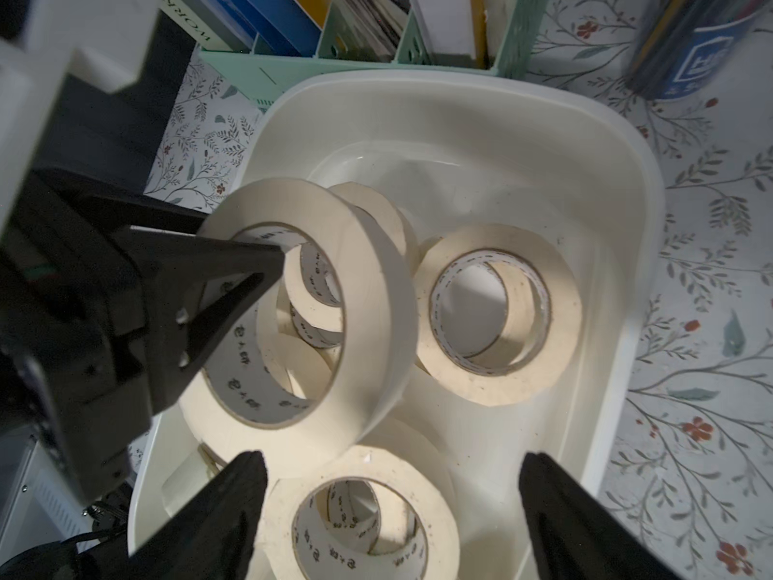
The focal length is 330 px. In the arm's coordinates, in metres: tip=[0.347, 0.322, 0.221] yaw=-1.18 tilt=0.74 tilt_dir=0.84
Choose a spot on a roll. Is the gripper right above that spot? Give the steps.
Roll: pixel (494, 244)
Where the gripper would land: (470, 404)
Error right in the image ≈ 0.021 m
Error up in the image ≈ 0.103 m
Image right, in the arm's axes = (cos(yaw), sin(yaw)) = (cos(-1.18), sin(-1.18)) = (0.381, -0.925)
Image up, in the arm's axes = (-sin(yaw), cos(yaw)) = (0.925, 0.381)
Move = error right × image right + error up × image up = 0.021 × (0.381, -0.925) + 0.103 × (0.925, 0.381) = (0.103, 0.020) m
Target = tip + move = (0.347, 0.322) + (0.103, 0.020) = (0.450, 0.342) m
Distance to move = √(0.103² + 0.020²) = 0.105 m
Lined up (within 0.02 m)? 0.105 ≥ 0.02, so no
